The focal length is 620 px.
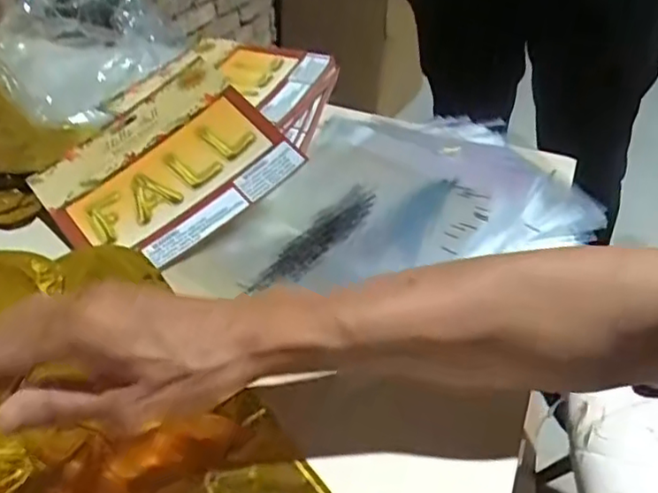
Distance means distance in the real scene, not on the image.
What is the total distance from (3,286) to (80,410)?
205mm

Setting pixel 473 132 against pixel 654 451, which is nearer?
pixel 473 132

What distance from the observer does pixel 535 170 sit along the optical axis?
61.8 centimetres

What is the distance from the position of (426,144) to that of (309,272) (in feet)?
0.749

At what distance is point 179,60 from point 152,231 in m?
0.270

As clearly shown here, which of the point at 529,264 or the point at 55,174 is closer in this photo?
the point at 529,264

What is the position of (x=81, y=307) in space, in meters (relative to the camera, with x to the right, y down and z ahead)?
(-0.119, 0.030, 0.300)

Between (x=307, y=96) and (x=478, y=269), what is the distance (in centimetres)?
36.9

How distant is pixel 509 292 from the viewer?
1.081 ft

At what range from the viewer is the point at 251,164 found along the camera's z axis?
1.740 ft

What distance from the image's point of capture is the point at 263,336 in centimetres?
31.2

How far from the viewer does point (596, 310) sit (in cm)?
32.1

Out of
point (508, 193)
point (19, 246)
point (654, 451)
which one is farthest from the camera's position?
point (654, 451)

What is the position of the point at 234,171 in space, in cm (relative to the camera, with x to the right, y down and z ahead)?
(-8.0, -6.4, 53.0)

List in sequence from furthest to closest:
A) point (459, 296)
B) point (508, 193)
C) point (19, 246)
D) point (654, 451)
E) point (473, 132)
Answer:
point (654, 451)
point (473, 132)
point (508, 193)
point (19, 246)
point (459, 296)

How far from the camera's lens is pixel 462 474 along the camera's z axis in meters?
0.368

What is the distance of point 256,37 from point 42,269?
2.027 meters

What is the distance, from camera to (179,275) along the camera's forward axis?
0.491m

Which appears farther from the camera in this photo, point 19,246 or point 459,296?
point 19,246

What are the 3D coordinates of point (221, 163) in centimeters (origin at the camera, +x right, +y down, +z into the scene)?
(-9.2, -7.2, 53.5)

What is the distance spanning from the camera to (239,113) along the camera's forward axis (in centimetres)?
55.3

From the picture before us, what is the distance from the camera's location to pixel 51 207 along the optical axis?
0.530 metres

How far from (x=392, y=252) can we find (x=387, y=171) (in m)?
0.106
